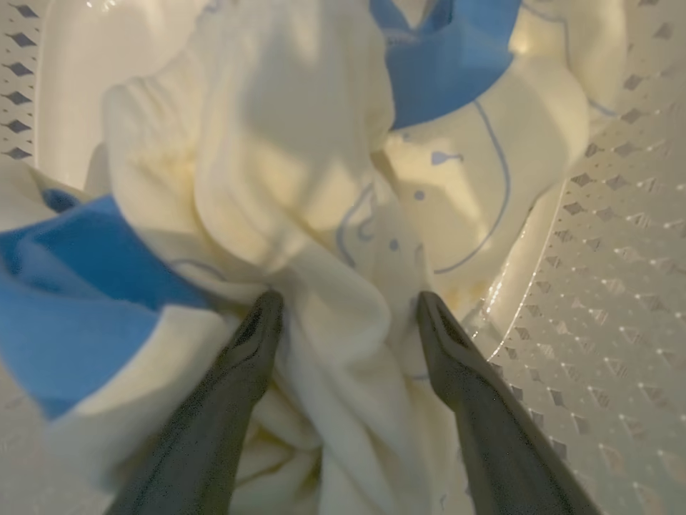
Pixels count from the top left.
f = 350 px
Work out how far point <143, 35> is from the camera's viewpoint. I need it in centimetres. Return JSON.
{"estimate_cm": 14.9}
Camera distance of point <98, 95> (centimetres)? Return JSON.
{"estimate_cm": 15.8}
Looking at this photo, what's the depth of point <48, 43> (centimetres)? Return JSON.
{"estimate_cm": 15.0}
Point <12, 42> is how far from the camera (centimetres)? Return JSON.
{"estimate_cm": 14.1}
